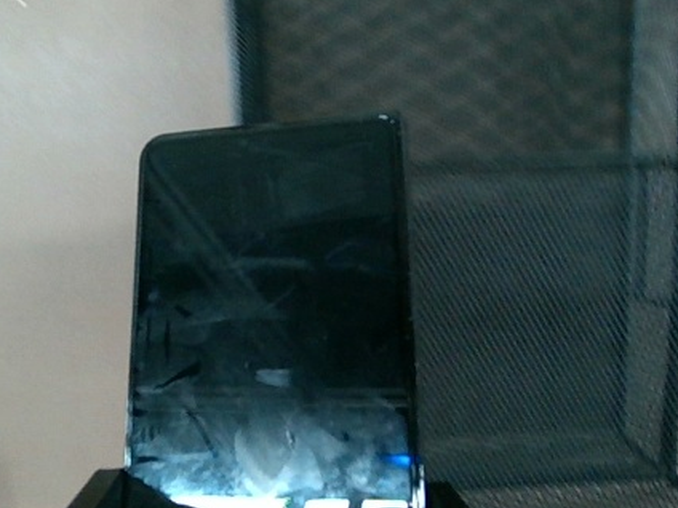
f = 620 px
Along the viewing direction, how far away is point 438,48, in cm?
39.9 cm
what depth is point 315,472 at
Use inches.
5.4 in
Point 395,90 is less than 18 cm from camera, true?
no
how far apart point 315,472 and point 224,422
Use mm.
24 mm
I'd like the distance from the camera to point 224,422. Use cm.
14.2 cm
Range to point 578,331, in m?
0.423 m
